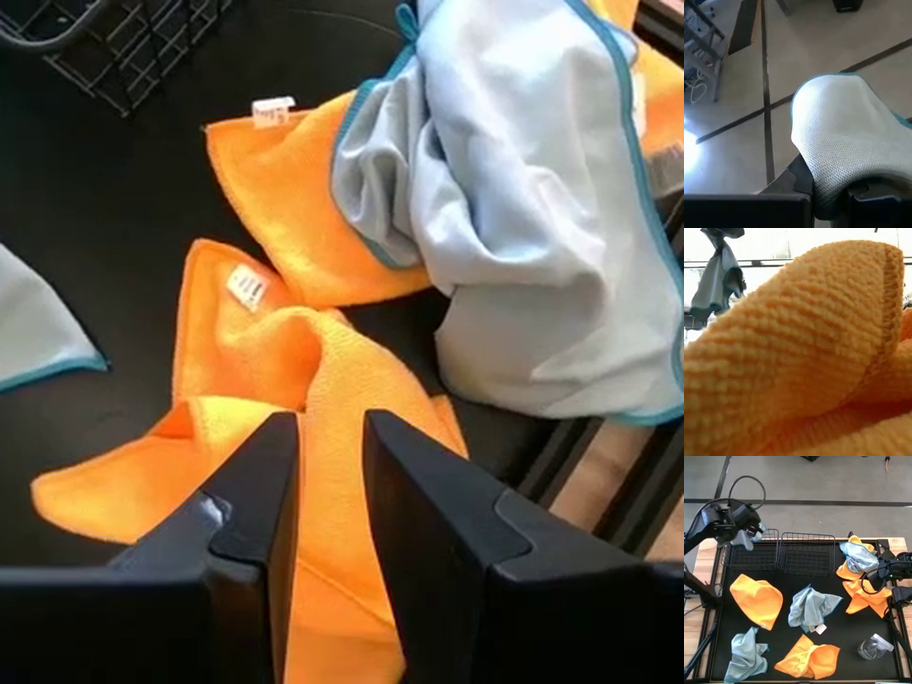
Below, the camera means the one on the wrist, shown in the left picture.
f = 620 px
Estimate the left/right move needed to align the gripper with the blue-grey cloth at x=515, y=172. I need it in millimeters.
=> Right 88 millimeters
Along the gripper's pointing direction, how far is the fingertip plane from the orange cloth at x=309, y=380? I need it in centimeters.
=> 18.0 centimeters
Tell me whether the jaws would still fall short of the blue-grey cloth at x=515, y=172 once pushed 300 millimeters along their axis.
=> No
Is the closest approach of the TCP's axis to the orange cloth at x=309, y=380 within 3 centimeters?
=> No
